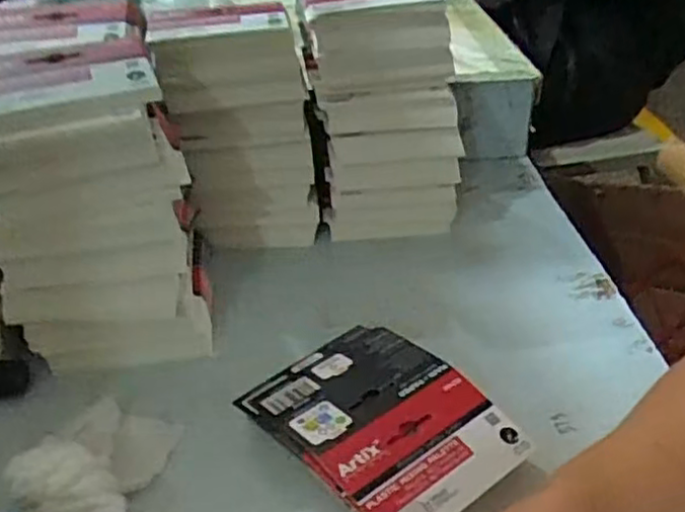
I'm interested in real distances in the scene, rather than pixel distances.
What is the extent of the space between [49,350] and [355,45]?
0.961 feet

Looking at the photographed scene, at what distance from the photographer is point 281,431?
37.7 cm

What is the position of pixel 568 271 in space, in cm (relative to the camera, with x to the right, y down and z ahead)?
(17.7, 1.2, 54.3)

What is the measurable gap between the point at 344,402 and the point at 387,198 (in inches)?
8.95

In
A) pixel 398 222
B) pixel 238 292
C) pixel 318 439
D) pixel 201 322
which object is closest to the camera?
pixel 318 439

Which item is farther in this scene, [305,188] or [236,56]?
[305,188]

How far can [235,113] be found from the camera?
0.53 meters

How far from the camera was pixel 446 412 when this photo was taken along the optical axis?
382 millimetres

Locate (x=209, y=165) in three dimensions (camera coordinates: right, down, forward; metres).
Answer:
(-0.100, -0.068, 0.547)

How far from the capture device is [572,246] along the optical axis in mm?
579

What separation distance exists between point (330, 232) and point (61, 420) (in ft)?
0.85

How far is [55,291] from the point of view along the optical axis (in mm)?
435

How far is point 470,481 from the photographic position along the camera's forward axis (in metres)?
0.35

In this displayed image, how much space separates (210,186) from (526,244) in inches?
10.24

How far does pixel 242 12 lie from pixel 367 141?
0.13 m

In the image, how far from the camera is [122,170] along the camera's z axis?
41.3 centimetres

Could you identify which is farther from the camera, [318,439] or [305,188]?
[305,188]

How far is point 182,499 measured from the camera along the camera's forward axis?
379 mm

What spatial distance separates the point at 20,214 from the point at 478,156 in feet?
1.46

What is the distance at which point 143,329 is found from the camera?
455 millimetres

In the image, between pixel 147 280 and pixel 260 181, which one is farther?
pixel 260 181

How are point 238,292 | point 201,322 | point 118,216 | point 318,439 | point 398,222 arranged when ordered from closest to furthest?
point 318,439 < point 118,216 < point 201,322 < point 238,292 < point 398,222

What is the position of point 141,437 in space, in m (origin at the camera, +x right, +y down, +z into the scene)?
(-0.116, 0.105, 0.414)
